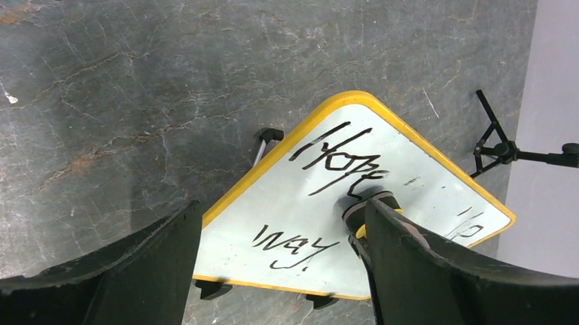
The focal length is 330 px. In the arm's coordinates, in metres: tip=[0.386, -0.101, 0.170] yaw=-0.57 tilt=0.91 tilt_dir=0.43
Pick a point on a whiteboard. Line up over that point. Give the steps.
Whiteboard: pixel (352, 155)
Going straight down, the gripper lands at: (175, 163)
Gap right in the image ≈ 0.066 m
Gap up in the image ≈ 0.016 m
Image right, in the arm's axes = (cos(yaw), sin(yaw)) = (cos(-0.57), sin(-0.57)) = (0.842, -0.540)
Image up, in the arm's axes = (-sin(yaw), cos(yaw)) = (0.540, 0.842)
Move = gap right * image right + gap up * image up = 0.066 * (0.842, -0.540) + 0.016 * (0.540, 0.842) = (0.064, -0.022) m
New position = tip + move = (0.386, -0.101) + (0.064, -0.022) = (0.450, -0.123) m
Distance to move = sqrt(0.064^2 + (-0.022)^2) = 0.068 m
Lined up to begin with (within 0.02 m)? 0.068 >= 0.02, so no
